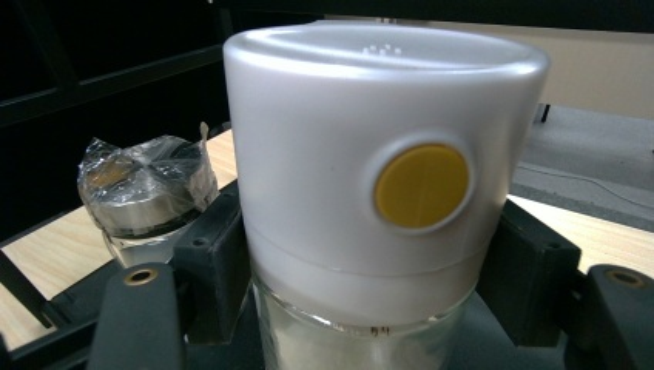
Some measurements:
I need the actual distance from the white-capped jar at column 370, row 191 to point column 36, row 39, not the on-screen one. Report lengths in cm.
22.1 centimeters
i need the depth for the white-capped jar at column 370, row 191
Report lengths in cm.
4.2 centimeters
Distance of point column 636, row 161 relative to point column 76, row 230? Report lengths in cm.
209.3 centimeters
Compared with point column 643, row 116, is point column 307, row 142 farther from the camera? Yes or no?
no
I want to know how far point column 76, row 230 is from the camera. Report lengths in cm.
29.9 centimeters
